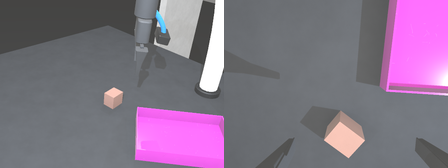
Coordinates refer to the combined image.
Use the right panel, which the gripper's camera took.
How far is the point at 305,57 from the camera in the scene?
0.753ft

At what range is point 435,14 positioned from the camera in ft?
0.667

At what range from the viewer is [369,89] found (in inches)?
9.16

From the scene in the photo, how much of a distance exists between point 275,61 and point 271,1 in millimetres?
92

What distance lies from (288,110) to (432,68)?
0.825 ft

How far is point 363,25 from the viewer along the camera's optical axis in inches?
8.48

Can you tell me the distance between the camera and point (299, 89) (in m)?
0.240

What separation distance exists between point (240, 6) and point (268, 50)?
0.258ft

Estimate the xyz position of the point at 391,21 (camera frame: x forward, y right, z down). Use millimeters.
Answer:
(192, 77, -87)

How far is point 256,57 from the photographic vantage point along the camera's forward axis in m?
0.235

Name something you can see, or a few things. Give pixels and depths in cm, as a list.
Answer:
- block (344, 134): 20.3 cm
- tray (436, 48): 21.2 cm

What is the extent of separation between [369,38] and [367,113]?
0.125 meters

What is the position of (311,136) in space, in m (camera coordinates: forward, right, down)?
(0.255, -0.045, 0.097)

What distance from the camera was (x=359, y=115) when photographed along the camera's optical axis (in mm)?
242

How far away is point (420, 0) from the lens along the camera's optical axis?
0.201m
